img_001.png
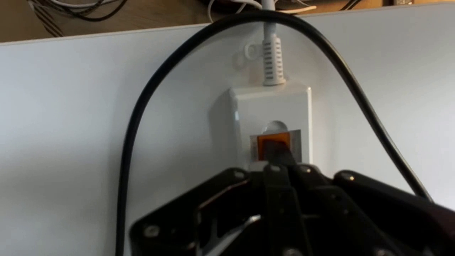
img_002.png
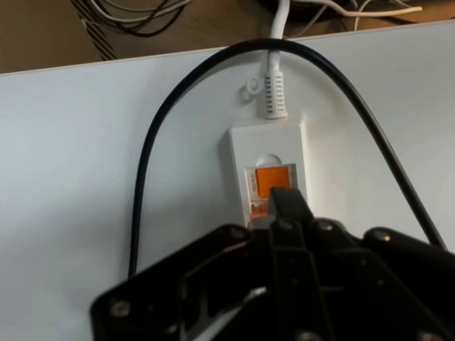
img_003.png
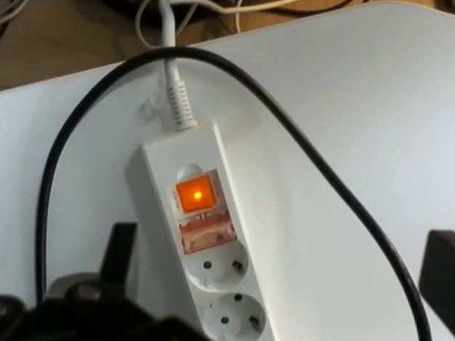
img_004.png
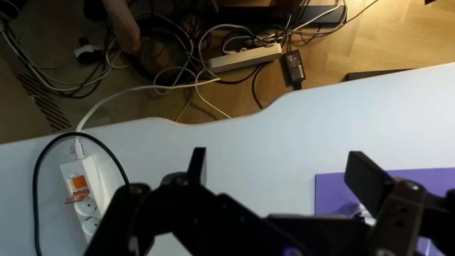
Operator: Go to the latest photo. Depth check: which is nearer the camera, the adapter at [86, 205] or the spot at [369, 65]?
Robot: The adapter at [86, 205]
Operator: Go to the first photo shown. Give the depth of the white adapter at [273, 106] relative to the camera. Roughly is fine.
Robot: 0.16m
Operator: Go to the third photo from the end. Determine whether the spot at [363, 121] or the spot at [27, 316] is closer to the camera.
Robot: The spot at [363, 121]
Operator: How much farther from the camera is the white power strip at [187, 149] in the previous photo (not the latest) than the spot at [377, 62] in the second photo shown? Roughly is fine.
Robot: 0.09m
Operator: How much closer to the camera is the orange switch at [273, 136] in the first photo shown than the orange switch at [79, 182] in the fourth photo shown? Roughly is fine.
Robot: 0.31m
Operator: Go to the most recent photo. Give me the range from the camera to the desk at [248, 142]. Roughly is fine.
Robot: 0.49m
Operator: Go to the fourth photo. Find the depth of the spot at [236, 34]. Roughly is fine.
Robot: 1.14m
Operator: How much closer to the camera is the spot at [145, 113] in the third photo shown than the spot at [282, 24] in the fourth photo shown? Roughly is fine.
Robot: 0.78m
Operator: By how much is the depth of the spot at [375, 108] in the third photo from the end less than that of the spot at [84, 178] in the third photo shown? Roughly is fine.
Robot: 0.12m
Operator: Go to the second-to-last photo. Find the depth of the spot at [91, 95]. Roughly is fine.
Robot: 0.33m
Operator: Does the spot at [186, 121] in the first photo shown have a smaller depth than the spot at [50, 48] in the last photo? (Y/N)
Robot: Y
